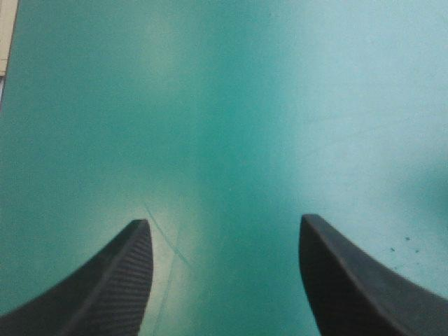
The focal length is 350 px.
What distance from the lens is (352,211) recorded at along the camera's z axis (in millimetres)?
259

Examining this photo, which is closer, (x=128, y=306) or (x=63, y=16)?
(x=128, y=306)

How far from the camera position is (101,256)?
9.1 cm

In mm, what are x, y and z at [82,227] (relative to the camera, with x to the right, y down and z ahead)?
(-120, 66, 300)

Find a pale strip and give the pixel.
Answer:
(6, 35)

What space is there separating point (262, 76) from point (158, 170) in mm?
121

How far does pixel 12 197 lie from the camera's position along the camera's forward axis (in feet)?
1.045

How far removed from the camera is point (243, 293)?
262mm

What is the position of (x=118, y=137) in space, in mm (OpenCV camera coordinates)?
(-92, -12, 312)

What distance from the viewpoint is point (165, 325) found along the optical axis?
0.270 m

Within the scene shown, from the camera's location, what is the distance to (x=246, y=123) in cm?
28.9

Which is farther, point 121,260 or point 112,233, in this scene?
point 112,233

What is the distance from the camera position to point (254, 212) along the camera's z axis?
0.273 meters

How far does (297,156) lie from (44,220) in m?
0.226

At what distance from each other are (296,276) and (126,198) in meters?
0.152

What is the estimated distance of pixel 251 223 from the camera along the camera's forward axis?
271mm

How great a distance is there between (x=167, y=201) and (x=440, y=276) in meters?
0.205
